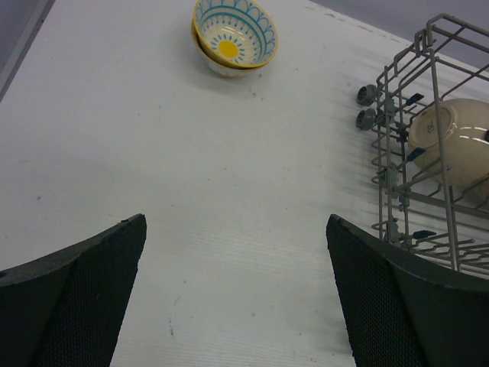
State the lateral offset of the beige bowl at <464, 120> with respect to the gripper tips. A rough figure will do.
Right 28 centimeters
Tell me how much farther the gripper must advance to line up with the patterned bowl at <226, 72>. A rough figure will do.
Approx. 31 centimeters
How far ahead, along the approach direction, is the beige bowl at <464, 120> from the gripper fingers? A rough figure will do.
Approx. 22 centimeters
Is the patterned bowl at <226, 72> within 3 centimeters of the gripper's line of approach? Yes or no?
No
